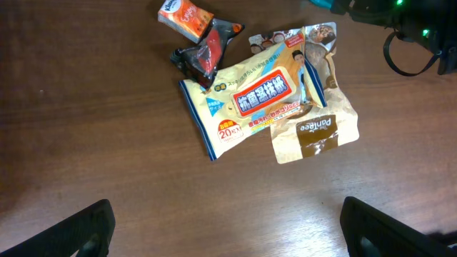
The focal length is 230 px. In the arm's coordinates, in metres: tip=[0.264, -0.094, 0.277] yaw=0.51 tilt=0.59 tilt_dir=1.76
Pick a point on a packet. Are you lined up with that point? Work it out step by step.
Packet: pixel (251, 98)
Where the gripper would land: (191, 166)
Offset right in the picture ≈ 0.086 m
Offset up in the picture ≈ 0.105 m
Picture right, in the arm's axes = (cos(yaw), sin(yaw)) = (cos(0.51), sin(0.51)) = (0.873, 0.488)
Picture up, in the arm's axes = (-sin(yaw), cos(yaw)) = (-0.488, 0.873)
Move = offset right × picture right + offset up × picture up = 0.086 × (0.873, 0.488) + 0.105 × (-0.488, 0.873) = (0.024, 0.134) m
New position = tip + move = (0.264, -0.094) + (0.024, 0.134) = (0.288, 0.040) m
Length of the move = √(0.024² + 0.134²) = 0.136 m
Lined up (within 0.02 m)? 0.136 ≥ 0.02, so no
